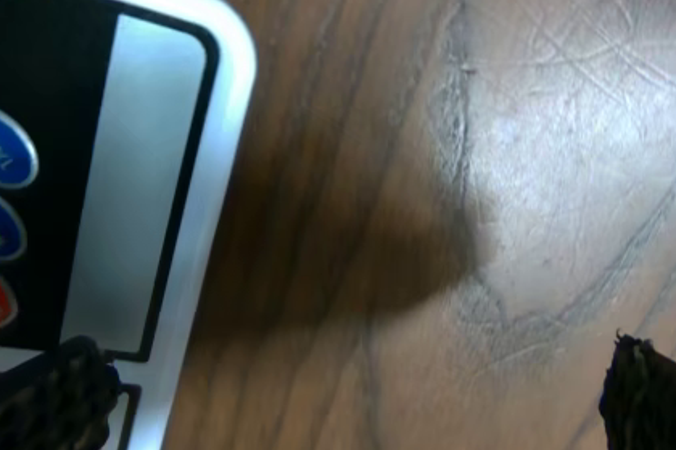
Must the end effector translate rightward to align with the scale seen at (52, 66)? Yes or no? no
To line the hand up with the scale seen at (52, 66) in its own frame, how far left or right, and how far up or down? 5.0 cm to the left; 5.3 cm up
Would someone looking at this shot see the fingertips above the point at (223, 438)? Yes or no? yes
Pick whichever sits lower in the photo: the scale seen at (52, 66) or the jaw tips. the jaw tips
